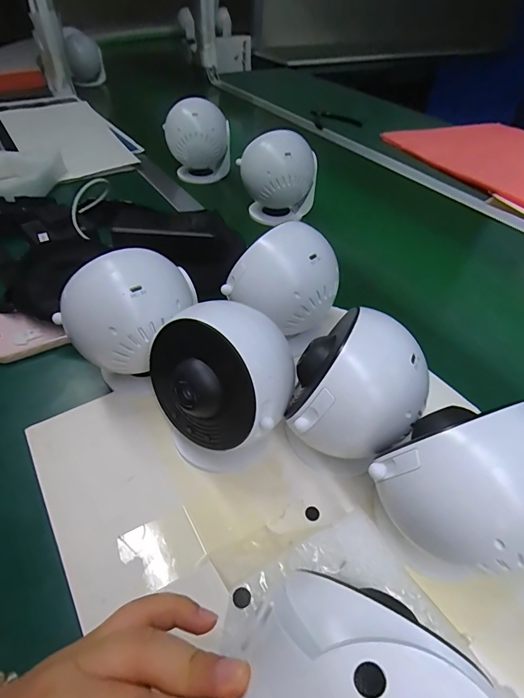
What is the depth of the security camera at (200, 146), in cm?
69.6
